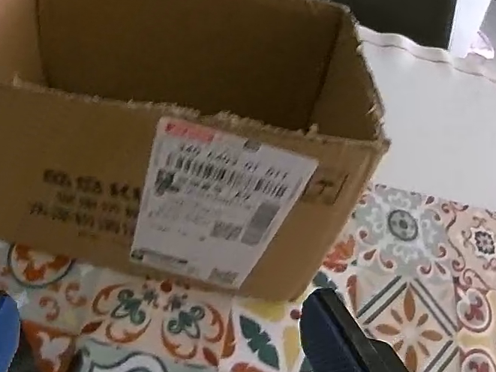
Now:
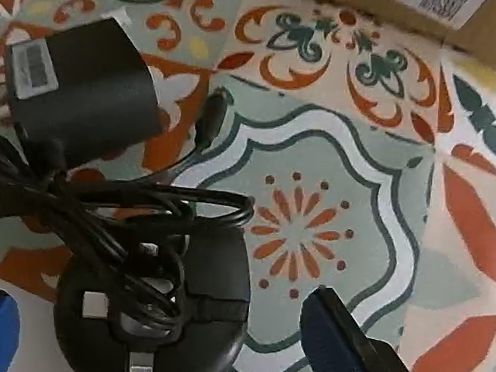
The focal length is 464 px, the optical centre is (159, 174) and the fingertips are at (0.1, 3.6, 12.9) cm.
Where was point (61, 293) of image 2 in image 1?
out of view
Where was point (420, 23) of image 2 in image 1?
[214, 285]
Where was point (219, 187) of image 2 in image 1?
out of view
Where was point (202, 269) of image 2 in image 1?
out of view
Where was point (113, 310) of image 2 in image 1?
out of view
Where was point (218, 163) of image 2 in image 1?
out of view
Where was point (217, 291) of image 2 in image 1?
out of view
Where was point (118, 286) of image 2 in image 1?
out of view
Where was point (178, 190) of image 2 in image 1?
out of view
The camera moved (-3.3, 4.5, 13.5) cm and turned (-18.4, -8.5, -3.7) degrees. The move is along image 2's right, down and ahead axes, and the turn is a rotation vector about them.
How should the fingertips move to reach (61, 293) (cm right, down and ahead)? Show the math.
Match in image 1: out of view, so can't triangulate
Estimated depth: about 12.4 cm
Right of the camera = (x - centre x) * depth / focal length = (61 - 159) * 12.4 / 464 = -2.6 cm
Down from the camera = (y - centre y) * depth / focal length = (293 - 174) * 12.4 / 464 = 3.2 cm
From the fingertips = (right, down, depth) - fingertips = (-2.6, 3.2, 12.4) - (0.1, 3.6, 12.9) = (-2.7, -0.4, -0.5) cm
Is that point where the fingertips would close? maybe
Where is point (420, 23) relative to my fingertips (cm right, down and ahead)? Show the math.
Match in image 1: (214, 285)
Lens distortion: too large to triangulate
Estimated depth: about 17.0 cm
Right of the camera: about 11.3 cm
Down from the camera: about -6.5 cm
From the fingertips = (right, down, depth) - fingertips = (11.3, -6.5, 17.0) - (0.1, 3.6, 12.9) = (11.2, -10.1, 4.1) cm
Is that point where the fingertips would close? no
